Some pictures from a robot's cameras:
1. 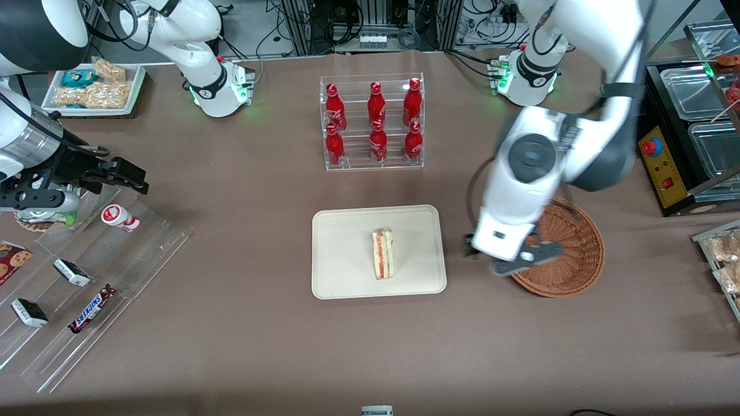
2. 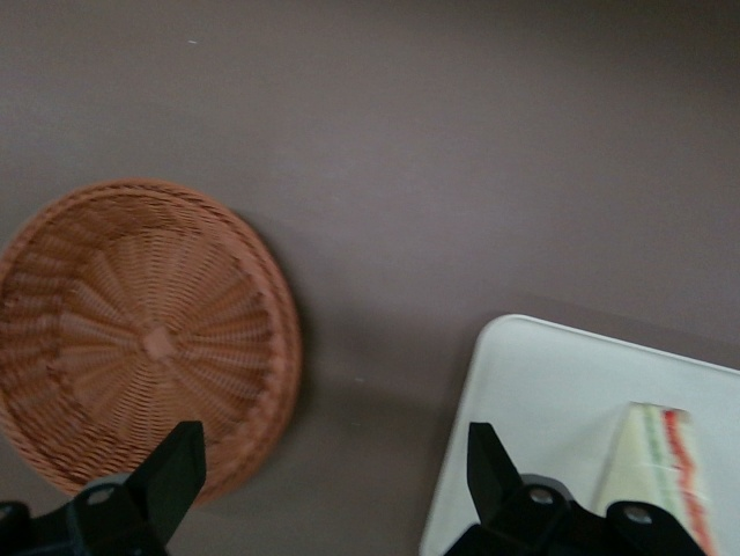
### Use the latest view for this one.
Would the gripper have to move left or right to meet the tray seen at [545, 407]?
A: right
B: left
A

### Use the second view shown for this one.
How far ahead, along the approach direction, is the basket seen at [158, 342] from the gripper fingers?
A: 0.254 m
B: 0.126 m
A

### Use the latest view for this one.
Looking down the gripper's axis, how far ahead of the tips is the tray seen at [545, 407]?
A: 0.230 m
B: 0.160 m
A

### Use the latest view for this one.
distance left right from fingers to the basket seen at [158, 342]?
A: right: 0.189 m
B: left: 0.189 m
B

